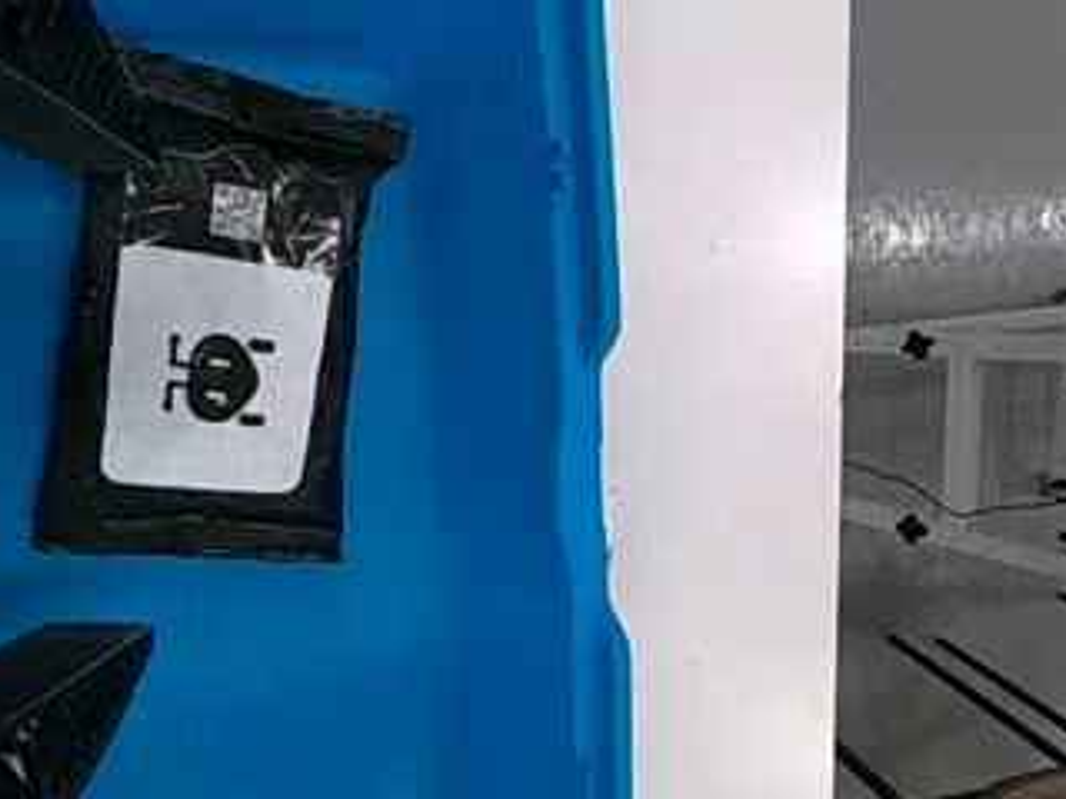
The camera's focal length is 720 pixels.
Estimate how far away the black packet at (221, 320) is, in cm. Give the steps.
Physical size ≈ 13.5 cm
Edges: (185, 555), (259, 85)
Size in pixels = √((259 − 185)² + (555 − 85)²) = 476 px
Depth = focal length × physical size ÷ size in pixels = 720 × 13.5 ÷ 476 = 20.4 cm
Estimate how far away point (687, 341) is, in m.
0.30
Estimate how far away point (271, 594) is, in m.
0.24
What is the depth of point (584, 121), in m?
0.18
